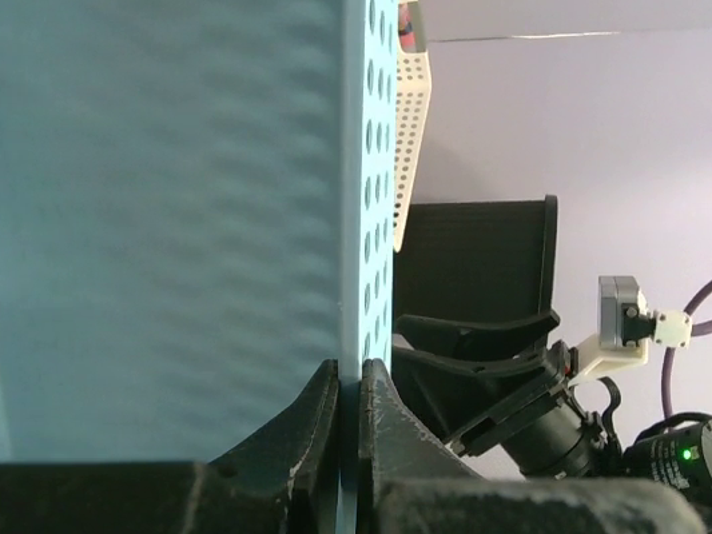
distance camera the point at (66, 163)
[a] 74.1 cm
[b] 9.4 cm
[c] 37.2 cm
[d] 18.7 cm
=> d
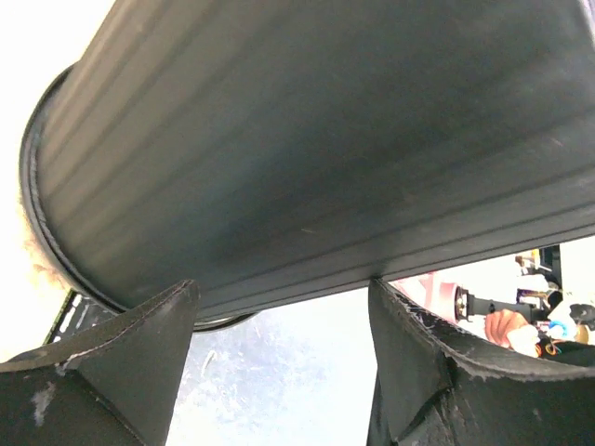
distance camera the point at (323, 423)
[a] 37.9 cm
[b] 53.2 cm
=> b
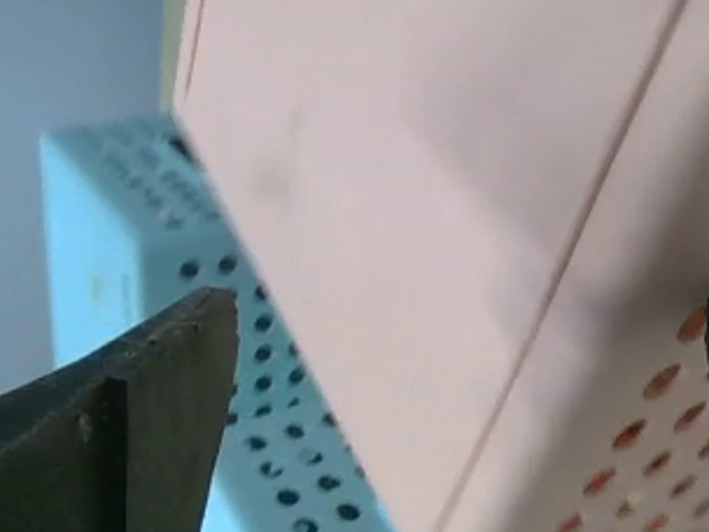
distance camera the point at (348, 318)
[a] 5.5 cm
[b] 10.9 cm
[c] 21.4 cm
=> c
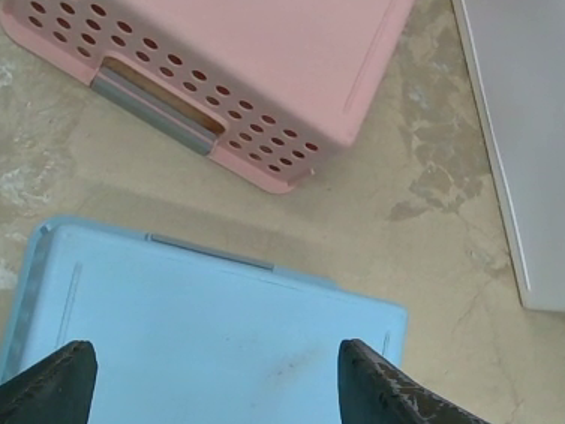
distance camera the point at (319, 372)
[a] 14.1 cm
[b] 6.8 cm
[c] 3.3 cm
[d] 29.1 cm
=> d
